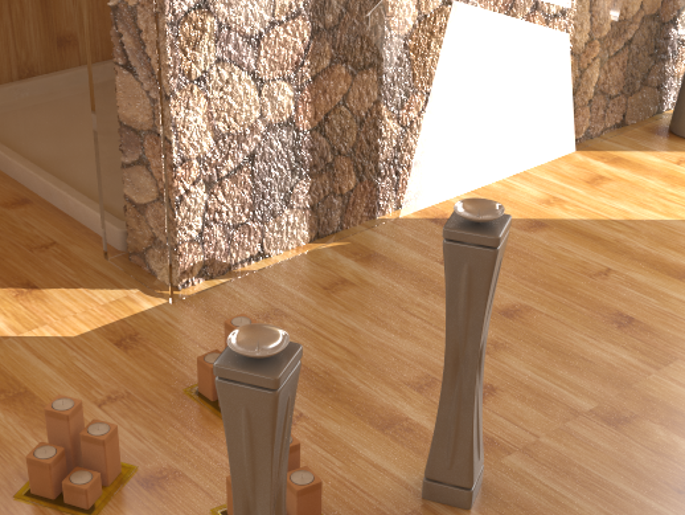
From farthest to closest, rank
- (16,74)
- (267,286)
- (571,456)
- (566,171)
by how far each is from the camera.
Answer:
(16,74)
(566,171)
(267,286)
(571,456)

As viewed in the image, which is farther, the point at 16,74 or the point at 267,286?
the point at 16,74

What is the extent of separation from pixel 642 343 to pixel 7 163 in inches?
60.8

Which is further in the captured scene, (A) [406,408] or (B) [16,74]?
(B) [16,74]

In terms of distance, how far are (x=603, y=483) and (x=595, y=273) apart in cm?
71

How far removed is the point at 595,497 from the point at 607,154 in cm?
140

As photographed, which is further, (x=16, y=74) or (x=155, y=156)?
(x=16, y=74)

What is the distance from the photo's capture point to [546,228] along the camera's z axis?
104 inches

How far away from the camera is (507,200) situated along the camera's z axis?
277cm

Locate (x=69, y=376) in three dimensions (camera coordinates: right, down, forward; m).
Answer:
(-0.49, 0.21, 2.06)

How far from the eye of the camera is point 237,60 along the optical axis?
7.19 feet

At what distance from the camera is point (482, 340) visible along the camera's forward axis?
1.67 meters

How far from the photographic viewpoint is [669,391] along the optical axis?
2.07m

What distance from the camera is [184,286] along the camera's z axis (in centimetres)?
230

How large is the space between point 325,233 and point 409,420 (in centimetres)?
66

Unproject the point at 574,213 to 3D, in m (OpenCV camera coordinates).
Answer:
(0.52, -0.10, 2.71)

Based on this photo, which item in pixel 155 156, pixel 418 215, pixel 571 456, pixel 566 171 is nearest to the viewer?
pixel 571 456

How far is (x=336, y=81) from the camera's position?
238cm

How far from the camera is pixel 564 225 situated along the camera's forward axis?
2.65 m

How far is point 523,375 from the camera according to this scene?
2.10m

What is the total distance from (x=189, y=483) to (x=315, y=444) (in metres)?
0.22

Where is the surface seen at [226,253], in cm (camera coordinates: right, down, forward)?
(-23, -1, 235)

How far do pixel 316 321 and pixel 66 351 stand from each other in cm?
48
